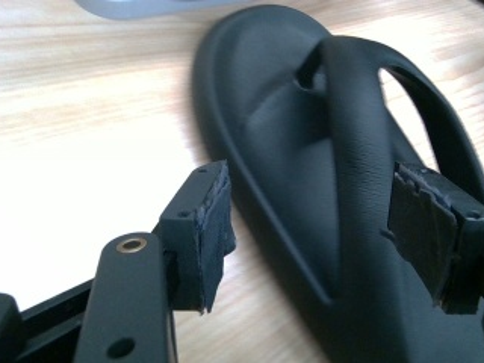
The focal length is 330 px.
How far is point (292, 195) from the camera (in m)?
0.16
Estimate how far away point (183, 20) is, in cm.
19.9
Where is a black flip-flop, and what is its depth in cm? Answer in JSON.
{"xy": [298, 124], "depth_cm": 18.0}
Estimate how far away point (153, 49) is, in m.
0.18
